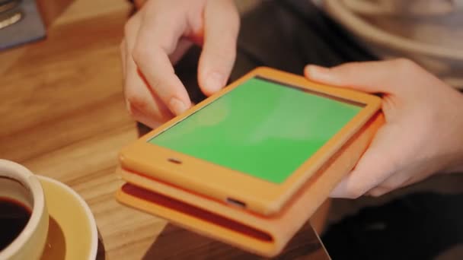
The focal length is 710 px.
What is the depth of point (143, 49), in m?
0.552
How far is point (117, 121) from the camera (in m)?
0.571
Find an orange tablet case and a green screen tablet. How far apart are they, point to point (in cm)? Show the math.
Orange tablet case: pixel (228, 176), depth ≈ 39.6 cm
Green screen tablet: pixel (260, 128), depth ≈ 44.5 cm
Gap across the image ≈ 3.4 cm
Depth gap = 44.5 − 39.6 = 4.9 cm
Distance = √(gap across the image² + depth gap²) = √(3.4² + 4.9²) = 6.0 cm
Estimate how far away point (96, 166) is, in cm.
53.1
